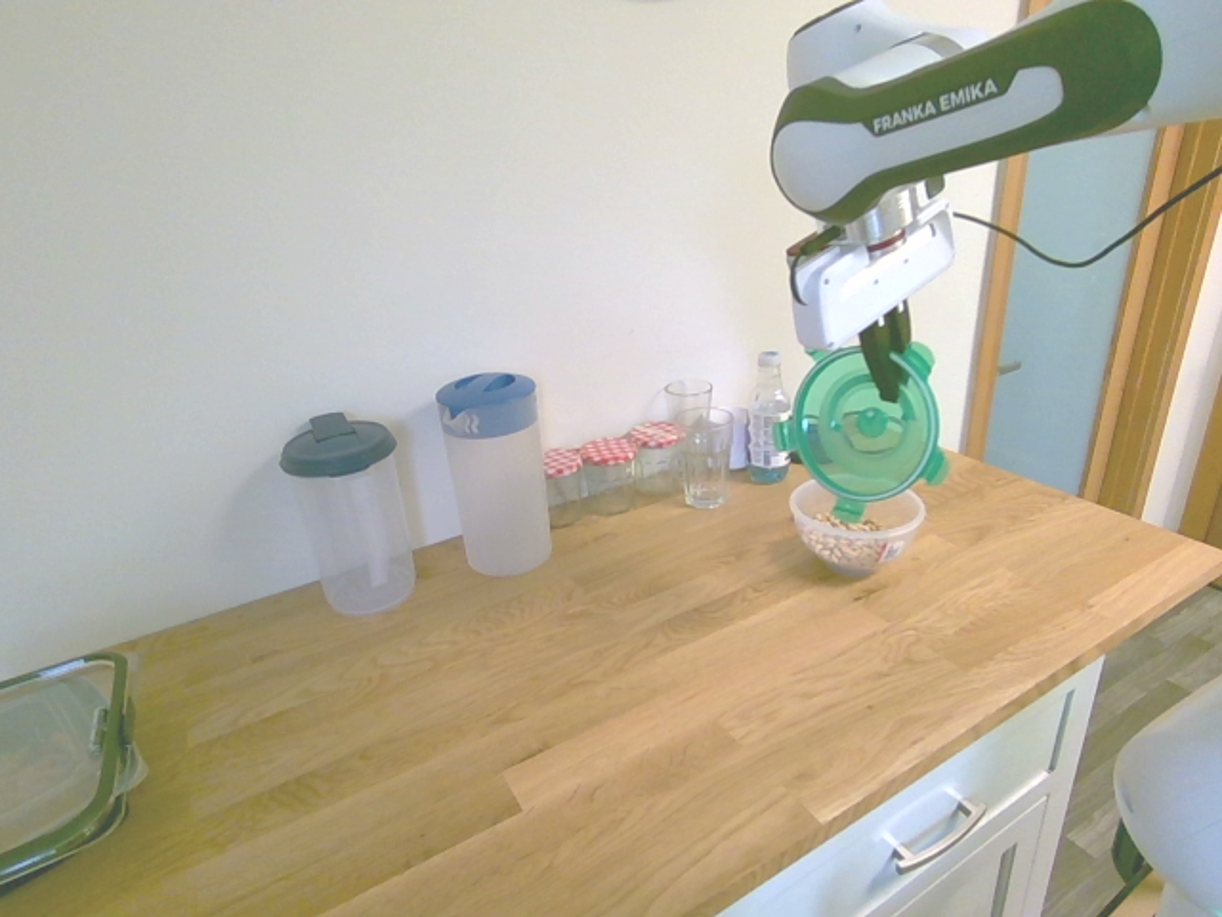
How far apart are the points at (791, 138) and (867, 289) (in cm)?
20.2
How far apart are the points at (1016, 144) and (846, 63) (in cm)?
21.8
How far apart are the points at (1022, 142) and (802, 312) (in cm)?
26.9
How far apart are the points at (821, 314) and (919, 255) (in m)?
0.132
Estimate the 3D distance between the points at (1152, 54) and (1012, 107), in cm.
6.3
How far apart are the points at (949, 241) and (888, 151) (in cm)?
29.2
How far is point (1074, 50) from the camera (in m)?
0.371
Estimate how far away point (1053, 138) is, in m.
0.401
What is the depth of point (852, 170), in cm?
50.2
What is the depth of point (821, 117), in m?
0.501
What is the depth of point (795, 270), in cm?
65.0
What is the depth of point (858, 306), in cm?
68.1
